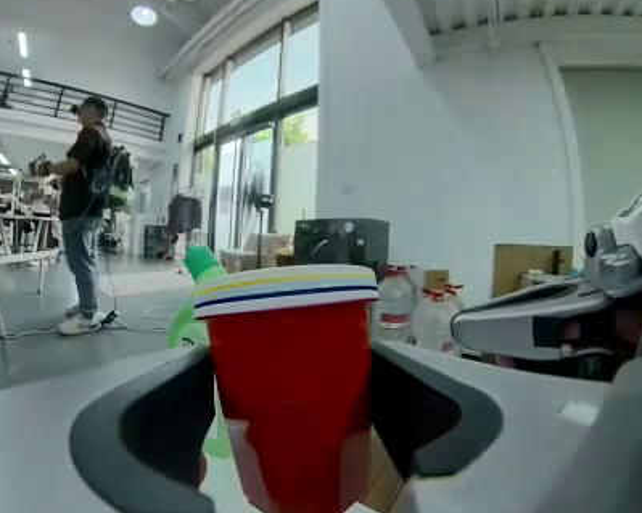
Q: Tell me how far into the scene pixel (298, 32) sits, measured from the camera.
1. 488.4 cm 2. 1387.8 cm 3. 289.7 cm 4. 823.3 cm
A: 3. 289.7 cm
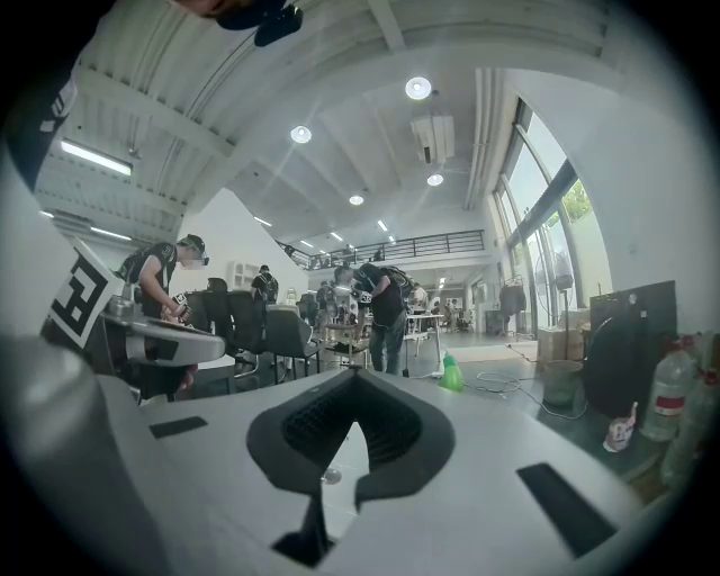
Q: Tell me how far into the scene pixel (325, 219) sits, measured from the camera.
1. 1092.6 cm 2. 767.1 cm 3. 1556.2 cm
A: 2. 767.1 cm
